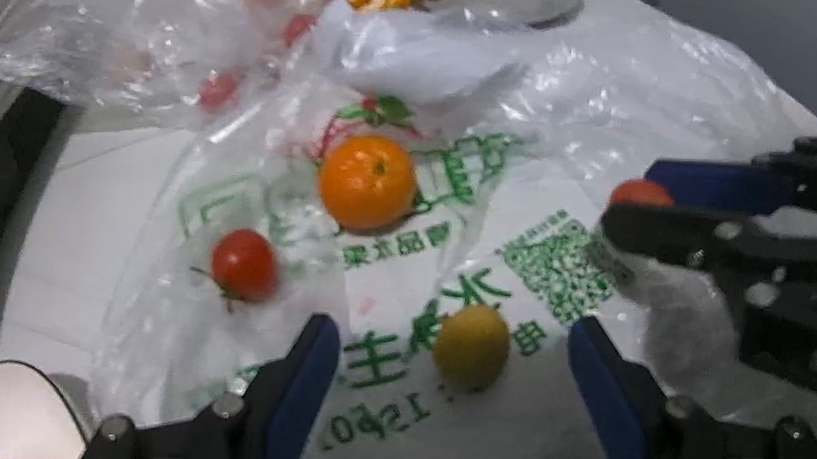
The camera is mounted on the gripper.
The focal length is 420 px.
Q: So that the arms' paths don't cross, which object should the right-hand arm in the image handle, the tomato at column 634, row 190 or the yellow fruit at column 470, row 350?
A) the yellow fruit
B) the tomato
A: B)
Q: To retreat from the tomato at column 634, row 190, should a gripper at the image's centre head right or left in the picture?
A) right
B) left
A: B)
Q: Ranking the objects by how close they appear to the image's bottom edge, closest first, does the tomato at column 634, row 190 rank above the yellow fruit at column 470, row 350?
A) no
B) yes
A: A)
